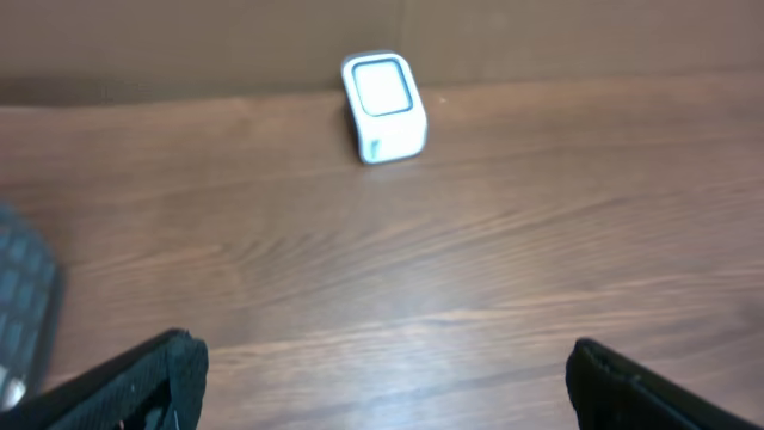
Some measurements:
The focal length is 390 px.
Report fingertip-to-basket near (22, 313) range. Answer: 0.381 meters
